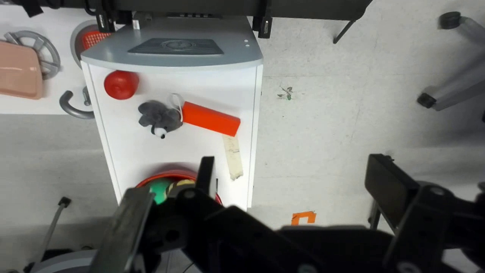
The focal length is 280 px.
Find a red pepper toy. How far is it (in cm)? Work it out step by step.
Location: (121, 85)
Endpoints: (119, 100), (123, 71)
Span in pixels = sqrt((123 - 119)**2 + (100 - 71)**2) = 29 px
True span ~ 3.9 cm
Distance from the camera = focal length * true span / span in pixels = 280 * 3.9 / 29 = 37.7 cm
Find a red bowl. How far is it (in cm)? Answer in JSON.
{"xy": [167, 174], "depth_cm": 43.4}
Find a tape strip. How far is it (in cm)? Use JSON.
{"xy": [232, 157], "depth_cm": 47.9}
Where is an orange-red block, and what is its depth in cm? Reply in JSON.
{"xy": [211, 118], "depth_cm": 42.4}
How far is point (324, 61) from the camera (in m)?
1.220
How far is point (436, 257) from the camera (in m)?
0.073
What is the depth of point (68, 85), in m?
0.782
